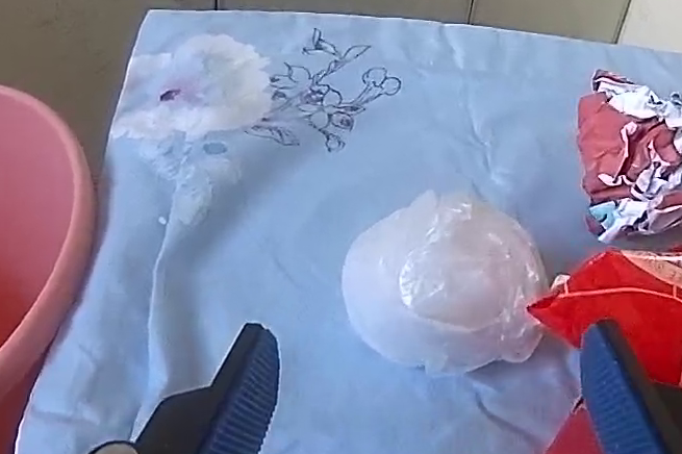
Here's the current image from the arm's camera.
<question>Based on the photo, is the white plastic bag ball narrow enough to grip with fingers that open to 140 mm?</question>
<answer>yes</answer>
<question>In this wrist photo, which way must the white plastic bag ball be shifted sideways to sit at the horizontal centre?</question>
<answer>left</answer>
